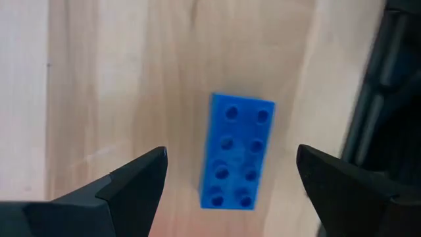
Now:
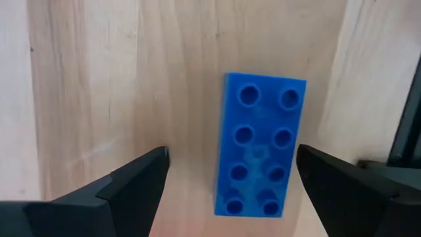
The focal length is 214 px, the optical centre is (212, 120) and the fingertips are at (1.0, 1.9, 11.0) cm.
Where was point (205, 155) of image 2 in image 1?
[192, 159]
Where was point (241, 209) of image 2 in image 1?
[223, 202]
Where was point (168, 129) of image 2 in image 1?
[163, 136]
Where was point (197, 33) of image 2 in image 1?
[191, 60]
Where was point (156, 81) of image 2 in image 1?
[155, 98]
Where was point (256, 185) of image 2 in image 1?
[234, 184]
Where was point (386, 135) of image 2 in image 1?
[335, 146]
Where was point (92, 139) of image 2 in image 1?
[96, 143]
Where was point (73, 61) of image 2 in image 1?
[84, 76]
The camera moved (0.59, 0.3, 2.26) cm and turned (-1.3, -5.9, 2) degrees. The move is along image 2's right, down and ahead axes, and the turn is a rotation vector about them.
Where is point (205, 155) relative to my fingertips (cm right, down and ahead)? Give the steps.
Same point in image 1: (192, 159)
Lens distortion: small, but there's too little parallax to triangulate reliably
Estimated depth ≈ 10.8 cm
Right of the camera = (x − centre x) × depth / focal length = (205 − 212) × 10.8 / 214 = -0.4 cm
Down from the camera = (y − centre y) × depth / focal length = (155 − 120) × 10.8 / 214 = 1.8 cm
From the fingertips = (right, down, depth) − fingertips = (-0.4, 1.8, 10.8) − (1.0, 1.9, 11.0) = (-1.4, -0.1, -0.2) cm
Is that point where the fingertips would close? yes
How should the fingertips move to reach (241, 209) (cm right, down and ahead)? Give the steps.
Same point in image 1: (223, 202)
Lens distortion: small
With the camera's turn undone = (223, 202) rotated by (1.3, 5.9, -2) degrees = (248, 197)
Disparity in y = 197 − 209 = -12 px
Pixels from centre = 197 − 120 = 77 px
Depth = (focal length × move down − pixels from centre × move ahead) / disparity = (214 × 0.3 − 77 × 2.26) / (-12) = (64.2 − 174.02) / (-12) = -109.82 / (-12) = 9.2 cm
Right of the camera = (x − centre x) × depth / focal length = (241 − 212) × 9.2 / 214 = 1.2 cm
Down from the camera = (y − centre y) × depth / focal length = (209 − 120) × 9.2 / 214 = 3.8 cm
From the fingertips = (right, down, depth) − fingertips = (1.2, 3.8, 9.2) − (1.0, 1.9, 11.0) = (0.2, 1.9, -1.8) cm
Is that point where the fingertips would close? maybe
